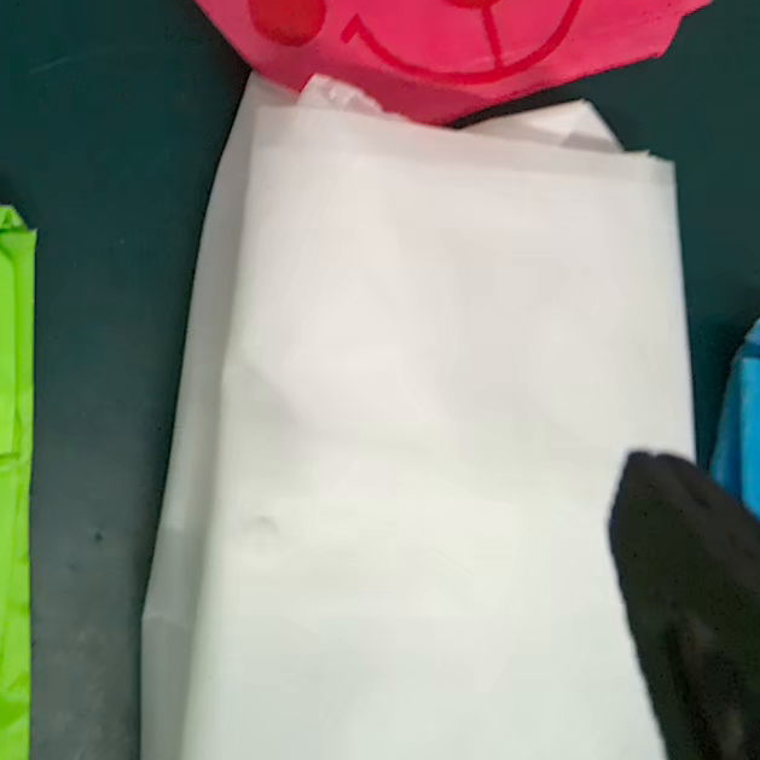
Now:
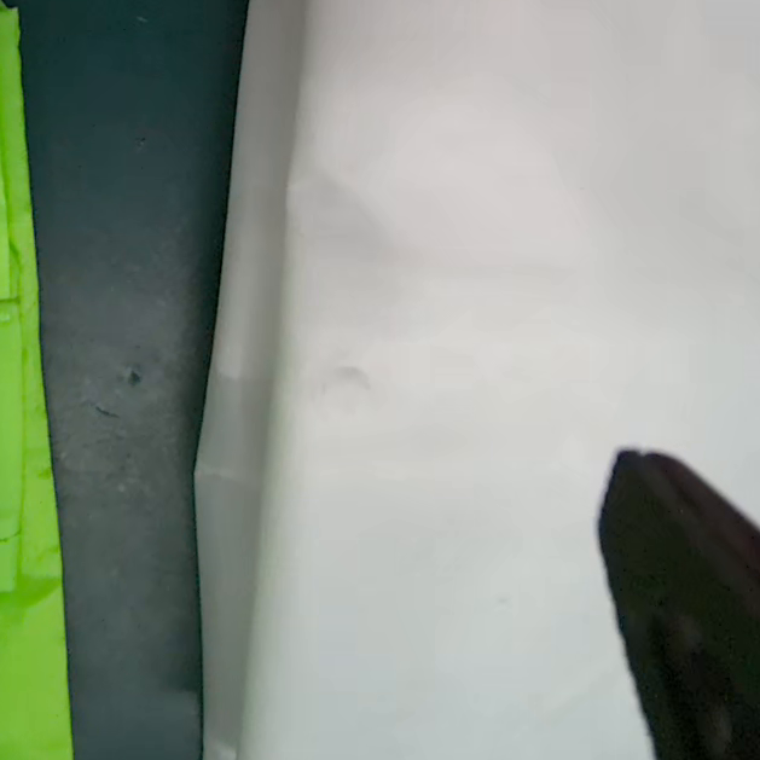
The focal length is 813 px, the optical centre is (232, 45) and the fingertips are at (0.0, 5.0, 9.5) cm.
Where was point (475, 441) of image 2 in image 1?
[359, 584]
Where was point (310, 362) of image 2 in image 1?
[234, 509]
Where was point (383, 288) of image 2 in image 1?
[291, 452]
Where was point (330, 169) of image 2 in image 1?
[253, 359]
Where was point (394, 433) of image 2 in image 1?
[297, 573]
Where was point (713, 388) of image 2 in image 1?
[541, 550]
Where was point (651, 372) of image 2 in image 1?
[495, 533]
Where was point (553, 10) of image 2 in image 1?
[414, 249]
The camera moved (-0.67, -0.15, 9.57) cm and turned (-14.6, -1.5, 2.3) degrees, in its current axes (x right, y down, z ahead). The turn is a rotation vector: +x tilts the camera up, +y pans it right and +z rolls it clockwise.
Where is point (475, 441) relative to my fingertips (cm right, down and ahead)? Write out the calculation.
In image 1: (359, 584)
Lens distortion: small, but non-square pixels can throw off triangulation
Depth ~ 20.4 cm
Right of the camera ~ 6.1 cm
Down from the camera ~ 9.3 cm
Offset = (right, down, depth) - fingertips = (6.1, 9.3, 20.4) - (0.0, 5.0, 9.5) = (6.1, 4.3, 10.9) cm
Between the fingers? no
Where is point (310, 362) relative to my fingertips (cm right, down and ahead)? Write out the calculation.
In image 1: (234, 509)
Lens distortion: small, but non-square pixels can throw off triangulation
Depth ~ 19.7 cm
Right of the camera ~ 1.9 cm
Down from the camera ~ 7.2 cm
Offset = (right, down, depth) - fingertips = (1.9, 7.2, 19.7) - (0.0, 5.0, 9.5) = (1.9, 2.2, 10.2) cm
Between the fingers? no
